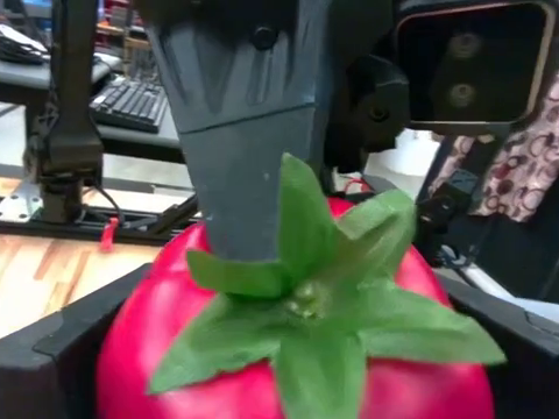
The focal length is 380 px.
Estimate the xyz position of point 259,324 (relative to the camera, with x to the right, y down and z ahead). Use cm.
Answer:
(-0.3, 1.8, 5.7)

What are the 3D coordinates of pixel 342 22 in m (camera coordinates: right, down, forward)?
(0.013, -0.039, 0.081)

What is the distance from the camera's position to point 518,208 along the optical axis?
206.9 cm

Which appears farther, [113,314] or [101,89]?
[101,89]

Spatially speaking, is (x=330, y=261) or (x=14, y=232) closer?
(x=330, y=261)

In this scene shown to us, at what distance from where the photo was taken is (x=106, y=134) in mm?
765

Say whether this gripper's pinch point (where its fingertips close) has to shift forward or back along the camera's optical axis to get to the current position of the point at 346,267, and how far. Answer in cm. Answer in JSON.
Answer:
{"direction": "back", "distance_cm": 4.7}

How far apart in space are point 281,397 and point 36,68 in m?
0.965

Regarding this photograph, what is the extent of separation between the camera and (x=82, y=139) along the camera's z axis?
0.453 metres

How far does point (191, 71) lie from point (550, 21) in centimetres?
10.7

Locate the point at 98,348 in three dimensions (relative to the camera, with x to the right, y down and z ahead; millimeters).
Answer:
(-34, 26, 67)

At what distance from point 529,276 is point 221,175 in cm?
238.9

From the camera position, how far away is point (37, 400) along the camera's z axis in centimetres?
5.0

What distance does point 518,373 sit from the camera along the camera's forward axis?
0.223 ft

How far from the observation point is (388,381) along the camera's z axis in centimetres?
5.5

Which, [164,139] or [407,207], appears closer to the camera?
[407,207]

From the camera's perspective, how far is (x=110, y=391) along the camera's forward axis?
0.060m

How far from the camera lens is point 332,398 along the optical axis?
4.9 cm

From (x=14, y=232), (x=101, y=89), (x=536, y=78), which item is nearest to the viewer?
(x=536, y=78)

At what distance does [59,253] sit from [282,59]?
501 mm

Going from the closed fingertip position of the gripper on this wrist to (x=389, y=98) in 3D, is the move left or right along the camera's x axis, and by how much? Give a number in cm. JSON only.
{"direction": "right", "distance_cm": 3.6}

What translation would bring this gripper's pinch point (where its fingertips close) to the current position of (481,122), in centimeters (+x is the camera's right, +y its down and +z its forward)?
(7.2, -5.1, 3.1)

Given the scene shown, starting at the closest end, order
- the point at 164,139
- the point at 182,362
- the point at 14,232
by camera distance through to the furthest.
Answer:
the point at 182,362, the point at 14,232, the point at 164,139

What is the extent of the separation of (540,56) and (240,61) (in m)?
0.098

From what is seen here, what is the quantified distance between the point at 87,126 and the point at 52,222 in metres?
0.155

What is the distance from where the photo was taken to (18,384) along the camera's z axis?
46 mm

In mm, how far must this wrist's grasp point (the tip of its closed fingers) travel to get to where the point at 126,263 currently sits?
440
